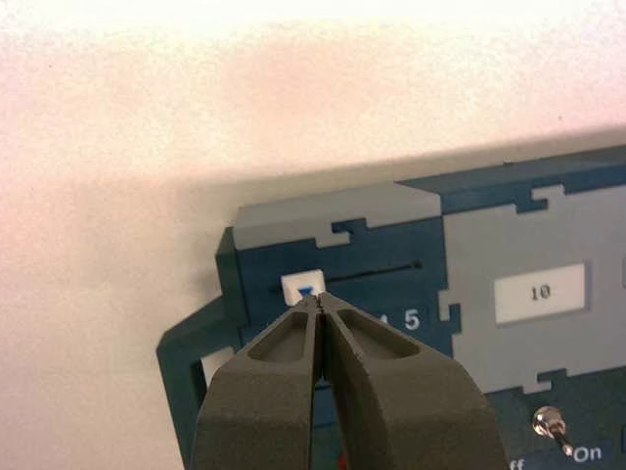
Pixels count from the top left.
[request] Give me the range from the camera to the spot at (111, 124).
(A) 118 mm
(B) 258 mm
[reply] B
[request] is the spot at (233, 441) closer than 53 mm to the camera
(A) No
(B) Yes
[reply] A
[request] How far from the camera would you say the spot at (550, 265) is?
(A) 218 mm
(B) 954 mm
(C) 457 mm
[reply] A
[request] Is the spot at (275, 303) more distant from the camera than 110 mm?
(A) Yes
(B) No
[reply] A
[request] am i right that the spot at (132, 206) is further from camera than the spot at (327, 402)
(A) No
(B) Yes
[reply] B
